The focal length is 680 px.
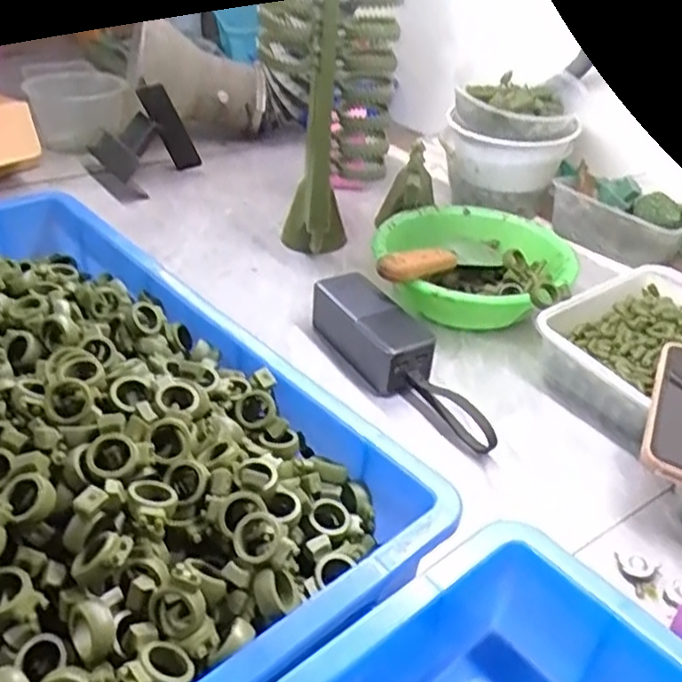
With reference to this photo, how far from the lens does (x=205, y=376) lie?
0.462 meters

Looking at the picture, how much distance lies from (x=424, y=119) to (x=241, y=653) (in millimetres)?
1034

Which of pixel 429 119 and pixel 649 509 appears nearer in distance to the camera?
pixel 649 509

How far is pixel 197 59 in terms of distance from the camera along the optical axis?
0.984m

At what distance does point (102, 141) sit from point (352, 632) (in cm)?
83.5

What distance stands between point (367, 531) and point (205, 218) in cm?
56.5

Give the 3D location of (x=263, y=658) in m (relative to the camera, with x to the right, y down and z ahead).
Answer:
(-0.036, 0.145, 0.313)

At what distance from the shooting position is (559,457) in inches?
21.60

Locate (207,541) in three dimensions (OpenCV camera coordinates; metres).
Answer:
(-0.073, 0.109, 0.373)

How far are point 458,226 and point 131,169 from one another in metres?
0.448

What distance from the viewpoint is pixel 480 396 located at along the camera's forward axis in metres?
0.610

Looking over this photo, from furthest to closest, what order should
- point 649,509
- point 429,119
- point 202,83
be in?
point 429,119, point 202,83, point 649,509

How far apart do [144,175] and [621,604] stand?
2.555 ft

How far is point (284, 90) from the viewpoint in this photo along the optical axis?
39.03 inches

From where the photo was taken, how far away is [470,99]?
81.2 cm

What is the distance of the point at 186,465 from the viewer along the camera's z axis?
15.37 inches

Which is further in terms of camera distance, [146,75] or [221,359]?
[146,75]

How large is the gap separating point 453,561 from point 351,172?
430 millimetres

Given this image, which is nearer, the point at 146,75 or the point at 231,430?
the point at 231,430

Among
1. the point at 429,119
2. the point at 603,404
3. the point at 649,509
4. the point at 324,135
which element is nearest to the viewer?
the point at 649,509

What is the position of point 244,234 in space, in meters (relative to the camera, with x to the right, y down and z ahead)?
(-0.118, -0.130, 0.836)

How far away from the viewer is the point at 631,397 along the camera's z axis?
1.797 ft

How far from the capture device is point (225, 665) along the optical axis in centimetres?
30.8
